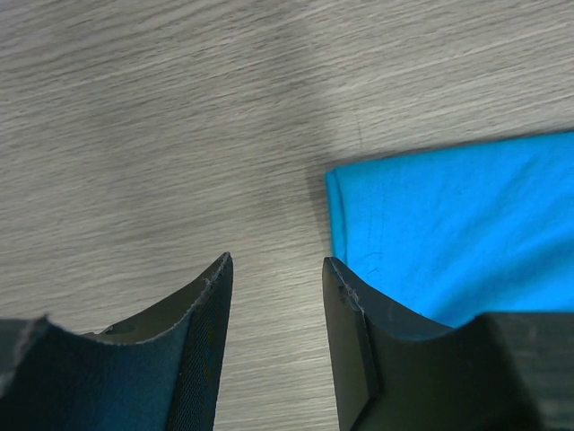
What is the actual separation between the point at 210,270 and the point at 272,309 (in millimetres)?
91

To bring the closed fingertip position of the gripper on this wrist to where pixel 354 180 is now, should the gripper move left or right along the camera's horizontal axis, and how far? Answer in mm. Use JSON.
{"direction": "right", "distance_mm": 37}

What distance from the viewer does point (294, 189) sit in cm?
18.4

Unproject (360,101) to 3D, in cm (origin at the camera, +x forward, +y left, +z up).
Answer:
(16.8, -3.5, 5.5)

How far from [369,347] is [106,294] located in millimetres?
190

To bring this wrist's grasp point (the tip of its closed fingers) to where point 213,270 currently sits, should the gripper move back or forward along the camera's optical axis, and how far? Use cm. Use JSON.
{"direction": "back", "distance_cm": 2.6}

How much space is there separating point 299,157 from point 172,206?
0.07m

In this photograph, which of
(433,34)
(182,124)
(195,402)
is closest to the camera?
(195,402)

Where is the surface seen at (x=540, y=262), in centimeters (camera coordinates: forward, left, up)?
(18.3, -13.3, -2.4)

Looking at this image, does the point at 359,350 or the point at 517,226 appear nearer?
the point at 359,350

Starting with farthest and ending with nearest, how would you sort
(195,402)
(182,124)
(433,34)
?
(182,124) > (433,34) > (195,402)

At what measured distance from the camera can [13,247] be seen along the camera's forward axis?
207 mm

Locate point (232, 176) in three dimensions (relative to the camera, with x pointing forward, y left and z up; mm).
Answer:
(184, 29, 21)

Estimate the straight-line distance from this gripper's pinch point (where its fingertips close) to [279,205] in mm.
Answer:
45

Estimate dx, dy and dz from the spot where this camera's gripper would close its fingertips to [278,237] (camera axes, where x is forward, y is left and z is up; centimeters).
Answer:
(4.3, 0.2, 0.7)

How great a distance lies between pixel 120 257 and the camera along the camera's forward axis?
8.00 inches

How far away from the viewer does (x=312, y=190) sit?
0.18 m

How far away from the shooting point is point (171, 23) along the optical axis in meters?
0.16

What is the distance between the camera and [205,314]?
0.296 feet

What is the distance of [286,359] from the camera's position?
216 mm

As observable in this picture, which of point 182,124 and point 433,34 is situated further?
point 182,124

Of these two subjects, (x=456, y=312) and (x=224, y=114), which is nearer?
(x=224, y=114)

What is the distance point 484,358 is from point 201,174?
6.54 inches

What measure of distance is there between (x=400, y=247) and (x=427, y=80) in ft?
0.27

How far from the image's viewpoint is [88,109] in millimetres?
179

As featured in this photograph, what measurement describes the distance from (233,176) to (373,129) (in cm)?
7.4

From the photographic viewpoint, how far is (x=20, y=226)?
202 millimetres
